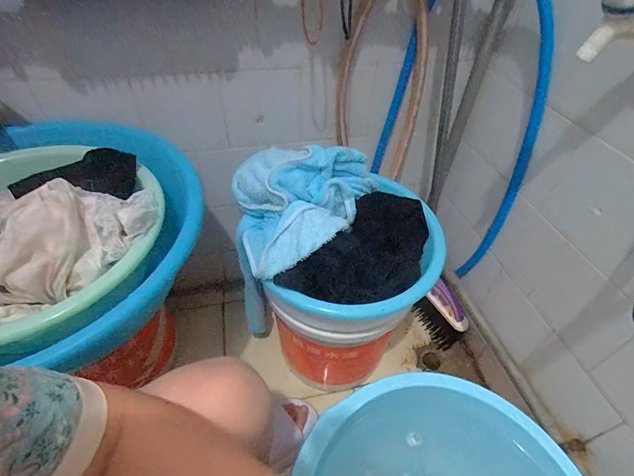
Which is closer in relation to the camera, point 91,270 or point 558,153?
point 91,270

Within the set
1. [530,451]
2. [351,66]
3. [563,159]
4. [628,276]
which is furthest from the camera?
[351,66]

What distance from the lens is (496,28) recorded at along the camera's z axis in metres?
0.612

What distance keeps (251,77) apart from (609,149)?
570 mm

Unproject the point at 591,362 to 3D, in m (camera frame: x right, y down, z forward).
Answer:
(0.431, 0.195, 0.543)

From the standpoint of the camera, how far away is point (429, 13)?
599 millimetres

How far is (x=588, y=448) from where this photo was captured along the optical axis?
557 mm

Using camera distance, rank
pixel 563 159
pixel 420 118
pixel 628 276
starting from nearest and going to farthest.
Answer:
pixel 628 276 → pixel 563 159 → pixel 420 118

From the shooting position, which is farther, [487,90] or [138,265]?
[487,90]

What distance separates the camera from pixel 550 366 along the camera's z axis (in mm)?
623

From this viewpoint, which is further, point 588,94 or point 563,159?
point 563,159

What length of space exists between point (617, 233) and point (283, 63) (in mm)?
600

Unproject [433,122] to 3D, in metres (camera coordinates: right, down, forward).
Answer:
(0.254, -0.252, 0.757)

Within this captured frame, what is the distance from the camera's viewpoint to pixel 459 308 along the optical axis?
2.762ft

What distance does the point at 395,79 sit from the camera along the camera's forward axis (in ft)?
2.249

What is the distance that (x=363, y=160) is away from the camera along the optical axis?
64.6cm

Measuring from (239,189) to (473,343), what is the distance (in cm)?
66.2

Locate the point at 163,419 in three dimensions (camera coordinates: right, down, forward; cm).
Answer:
(-12.7, 15.1, 28.7)

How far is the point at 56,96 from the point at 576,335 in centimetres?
96.1

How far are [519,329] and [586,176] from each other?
319mm

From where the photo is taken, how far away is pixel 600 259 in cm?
50.8

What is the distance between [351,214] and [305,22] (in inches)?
12.63

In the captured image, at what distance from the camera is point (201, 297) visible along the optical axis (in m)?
0.961
